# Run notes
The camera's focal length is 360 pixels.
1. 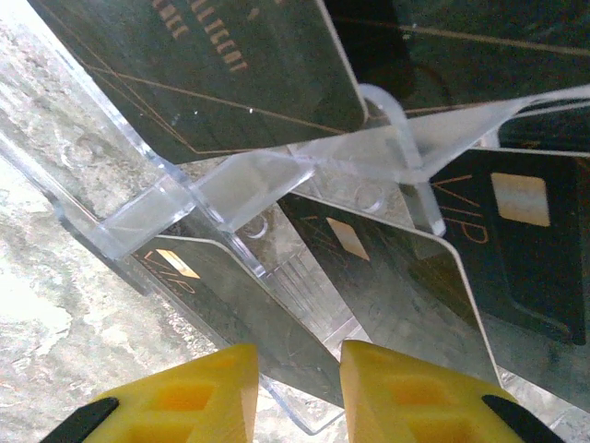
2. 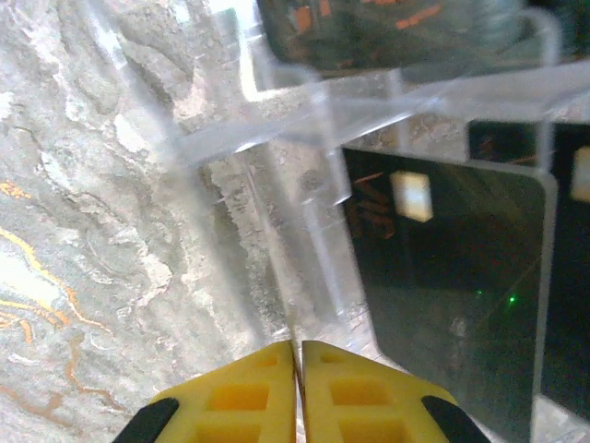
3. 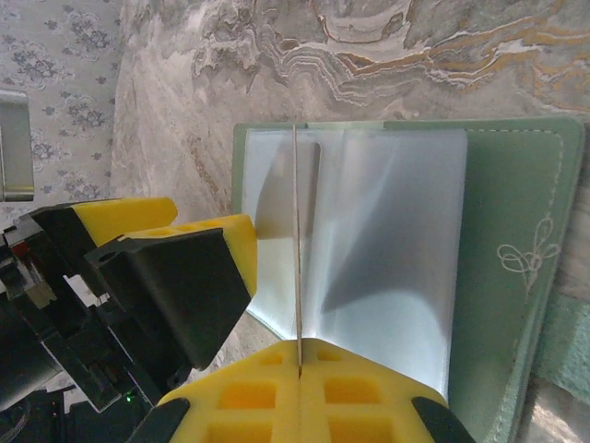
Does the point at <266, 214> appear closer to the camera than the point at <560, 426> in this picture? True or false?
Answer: false
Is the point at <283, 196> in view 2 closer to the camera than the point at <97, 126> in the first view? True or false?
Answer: false
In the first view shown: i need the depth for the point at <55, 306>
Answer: 106 mm
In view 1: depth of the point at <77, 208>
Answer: 99 mm
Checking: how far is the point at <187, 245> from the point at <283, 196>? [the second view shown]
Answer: 36 mm
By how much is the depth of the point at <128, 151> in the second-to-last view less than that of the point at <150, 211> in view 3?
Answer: 144 mm
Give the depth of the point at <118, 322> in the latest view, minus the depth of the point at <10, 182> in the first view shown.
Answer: 36 mm
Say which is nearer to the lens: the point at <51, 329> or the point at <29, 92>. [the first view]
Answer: the point at <29, 92>
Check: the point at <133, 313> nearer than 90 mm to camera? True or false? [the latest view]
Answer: false
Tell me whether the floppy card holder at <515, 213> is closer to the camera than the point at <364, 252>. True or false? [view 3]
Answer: true
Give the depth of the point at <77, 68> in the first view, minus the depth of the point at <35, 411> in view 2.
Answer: -32 mm
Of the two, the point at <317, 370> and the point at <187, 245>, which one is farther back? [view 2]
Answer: the point at <187, 245>
